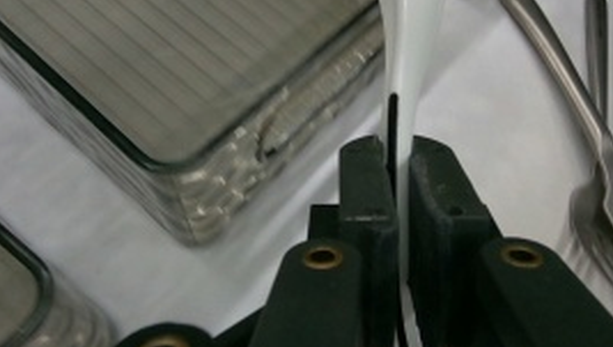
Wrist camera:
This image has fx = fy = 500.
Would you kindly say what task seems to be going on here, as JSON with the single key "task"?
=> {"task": "gripping a white object near a patterned container on a table"}
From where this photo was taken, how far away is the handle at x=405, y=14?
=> 3.4 inches
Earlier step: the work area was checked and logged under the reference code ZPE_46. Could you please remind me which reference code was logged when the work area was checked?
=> ZPE_46
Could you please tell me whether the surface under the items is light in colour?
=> Yes, it is.
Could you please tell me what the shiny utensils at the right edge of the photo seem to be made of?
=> Metal
